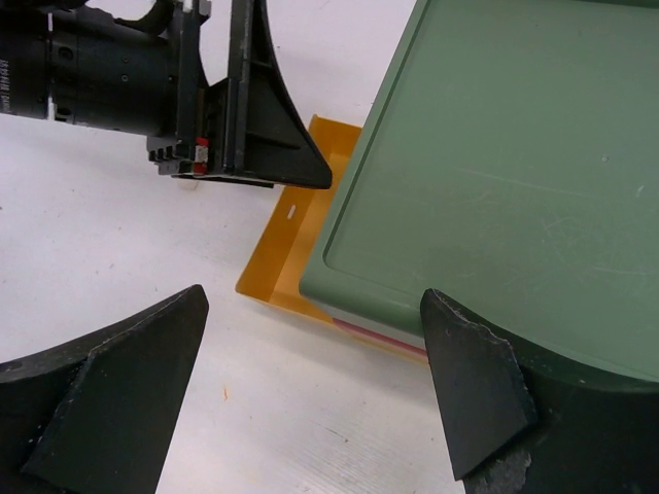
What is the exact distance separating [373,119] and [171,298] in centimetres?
12.1

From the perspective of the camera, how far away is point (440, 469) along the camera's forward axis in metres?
0.328

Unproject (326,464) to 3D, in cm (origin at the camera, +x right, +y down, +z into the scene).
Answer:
(-0.2, 18.2, 34.5)

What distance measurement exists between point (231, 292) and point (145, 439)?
314mm

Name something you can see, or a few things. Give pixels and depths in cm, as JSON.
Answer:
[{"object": "white table", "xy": [103, 257], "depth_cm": 45.5}, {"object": "yellow drawer", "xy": [298, 241], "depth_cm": 41.0}]

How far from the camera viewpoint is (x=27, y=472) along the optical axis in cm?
6.6

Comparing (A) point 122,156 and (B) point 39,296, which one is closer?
(B) point 39,296

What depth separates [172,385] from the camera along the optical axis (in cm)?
12.0

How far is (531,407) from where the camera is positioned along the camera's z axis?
71 mm

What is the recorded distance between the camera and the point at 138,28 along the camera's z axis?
22.0 centimetres

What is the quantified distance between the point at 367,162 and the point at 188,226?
1.026ft

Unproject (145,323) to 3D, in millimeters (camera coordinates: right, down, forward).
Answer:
(-48, 18, 104)

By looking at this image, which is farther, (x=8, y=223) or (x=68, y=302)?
(x=8, y=223)

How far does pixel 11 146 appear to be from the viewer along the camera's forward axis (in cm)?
54.1

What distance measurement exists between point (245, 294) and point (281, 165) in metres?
0.157

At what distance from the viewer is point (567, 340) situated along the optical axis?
14.5 cm

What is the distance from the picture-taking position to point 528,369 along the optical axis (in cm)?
7.7

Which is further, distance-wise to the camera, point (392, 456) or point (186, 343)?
point (392, 456)
